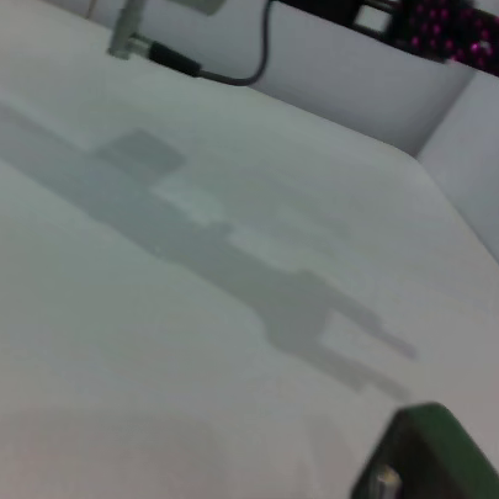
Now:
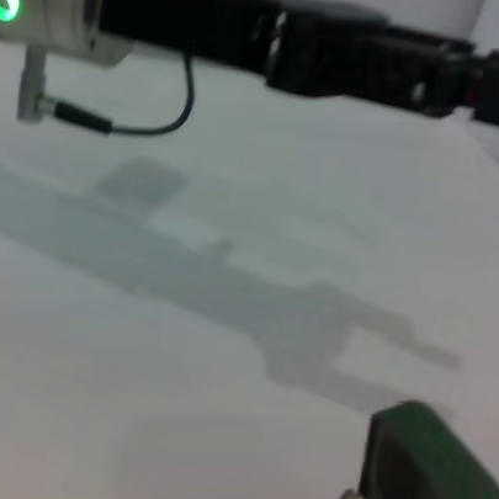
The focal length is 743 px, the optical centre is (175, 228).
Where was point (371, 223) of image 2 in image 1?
[344, 225]
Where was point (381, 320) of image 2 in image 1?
[354, 310]
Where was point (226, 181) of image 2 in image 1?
[221, 165]
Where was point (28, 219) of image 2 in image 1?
[51, 167]
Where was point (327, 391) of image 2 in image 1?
[312, 361]
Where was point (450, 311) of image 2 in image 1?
[410, 311]
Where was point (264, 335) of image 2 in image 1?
[259, 306]
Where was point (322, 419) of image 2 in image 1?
[309, 384]
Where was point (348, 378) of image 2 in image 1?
[328, 354]
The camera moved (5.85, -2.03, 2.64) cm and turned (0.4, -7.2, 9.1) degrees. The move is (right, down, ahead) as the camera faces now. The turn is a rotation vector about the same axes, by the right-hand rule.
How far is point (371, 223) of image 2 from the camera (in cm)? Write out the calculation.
Match in image 1: (344, 225)
Lens distortion: small
Corrected for the turn = (344, 225) rotated by (-0.4, 7.2, -9.1) degrees = (443, 195)
Shift in x = 443 - 371 = 72 px
Pixels from centre = 443 - 175 = 268 px
Depth = (focal length * move right - pixels from centre * move ahead) / shift = (743 * 5.85 - 268 * 2.64) / 72 = (4346.55 - 707.52) / 72 = 3639.03 / 72 = 50.5 cm
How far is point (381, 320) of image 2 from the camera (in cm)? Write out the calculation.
Match in image 1: (354, 310)
Lens distortion: small
Corrected for the turn = (354, 310) rotated by (-0.4, 7.2, -9.1) degrees = (468, 280)
Shift in x = 468 - 381 = 87 px
Pixels from centre = 468 - 175 = 293 px
Depth = (focal length * move right - pixels from centre * move ahead) / shift = (743 * 5.85 - 293 * 2.64) / 87 = (4346.55 - 773.52) / 87 = 3573.03 / 87 = 41.1 cm
